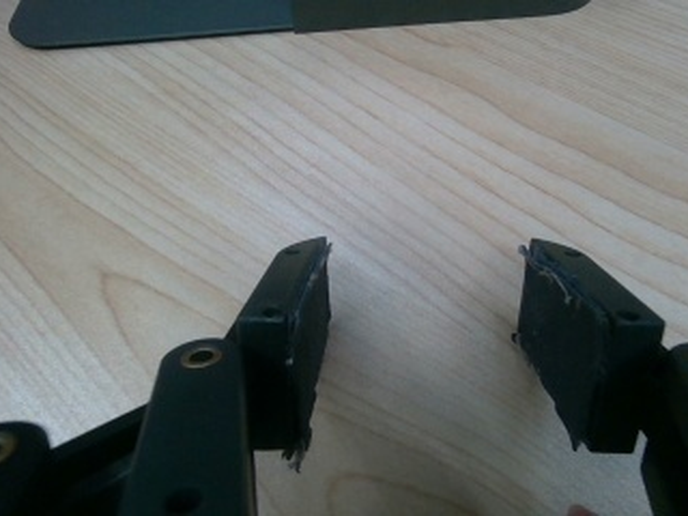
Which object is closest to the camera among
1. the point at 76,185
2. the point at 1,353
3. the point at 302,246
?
the point at 302,246

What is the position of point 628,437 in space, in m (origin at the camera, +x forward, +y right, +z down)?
(0.063, 0.041, 0.026)

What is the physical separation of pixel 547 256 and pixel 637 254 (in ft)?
0.162

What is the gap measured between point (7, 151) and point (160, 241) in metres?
0.063

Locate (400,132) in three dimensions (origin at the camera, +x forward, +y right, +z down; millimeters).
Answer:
(141, 17, -38)

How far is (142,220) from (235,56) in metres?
0.070

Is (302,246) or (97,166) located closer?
(302,246)

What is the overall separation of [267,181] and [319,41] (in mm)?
64

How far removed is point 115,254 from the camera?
125 millimetres

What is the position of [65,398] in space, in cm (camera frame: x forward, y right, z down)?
(10.7, -6.1, 3.1)

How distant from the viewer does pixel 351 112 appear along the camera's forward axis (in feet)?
0.480

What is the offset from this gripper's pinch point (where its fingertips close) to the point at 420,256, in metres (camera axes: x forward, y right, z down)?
(0.007, 0.002, -0.007)

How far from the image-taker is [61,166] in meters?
0.142

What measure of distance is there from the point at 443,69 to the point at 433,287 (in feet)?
0.268

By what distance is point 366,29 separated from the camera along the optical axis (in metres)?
0.168

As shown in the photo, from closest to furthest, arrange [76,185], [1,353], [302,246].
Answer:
[302,246] < [1,353] < [76,185]

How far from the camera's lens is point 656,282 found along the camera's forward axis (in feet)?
0.359

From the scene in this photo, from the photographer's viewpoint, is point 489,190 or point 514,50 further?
point 514,50

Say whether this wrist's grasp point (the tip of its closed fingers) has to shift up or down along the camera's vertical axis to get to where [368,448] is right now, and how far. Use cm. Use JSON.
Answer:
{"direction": "down", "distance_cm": 3.3}

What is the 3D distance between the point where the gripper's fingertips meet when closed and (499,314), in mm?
21

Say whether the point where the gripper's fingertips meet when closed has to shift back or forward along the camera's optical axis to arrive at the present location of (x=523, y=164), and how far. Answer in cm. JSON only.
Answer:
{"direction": "forward", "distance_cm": 2.0}

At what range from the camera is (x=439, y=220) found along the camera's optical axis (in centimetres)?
12.3

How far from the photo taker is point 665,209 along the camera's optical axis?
0.394 feet

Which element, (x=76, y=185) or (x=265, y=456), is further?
(x=76, y=185)

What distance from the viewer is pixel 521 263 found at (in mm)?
115

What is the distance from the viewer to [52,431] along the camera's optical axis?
0.338ft
